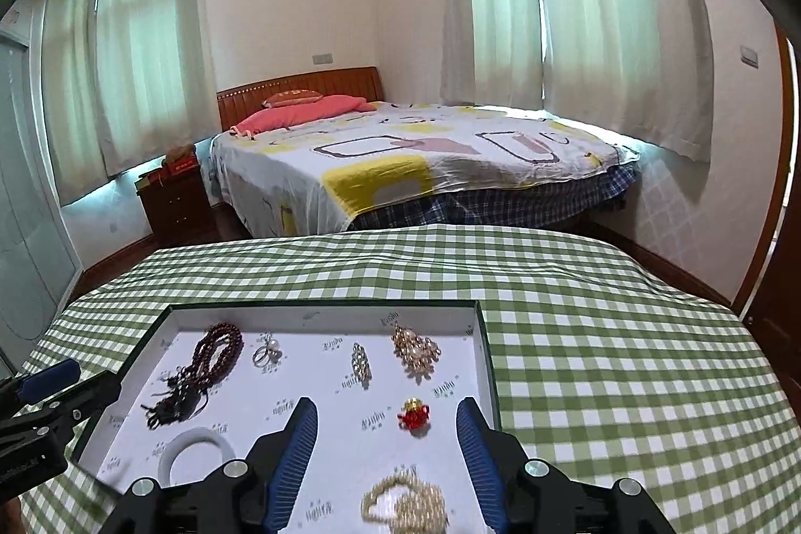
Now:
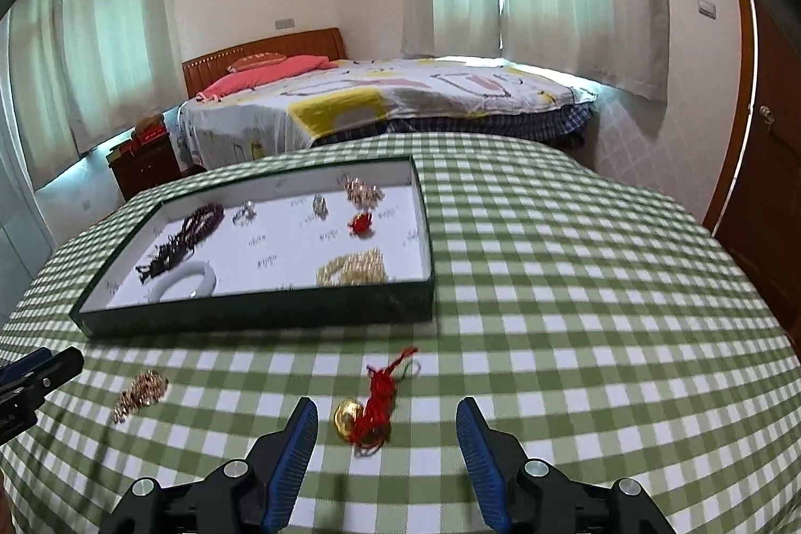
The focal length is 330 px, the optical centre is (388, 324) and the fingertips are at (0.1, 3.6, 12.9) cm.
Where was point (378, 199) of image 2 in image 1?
[434, 361]
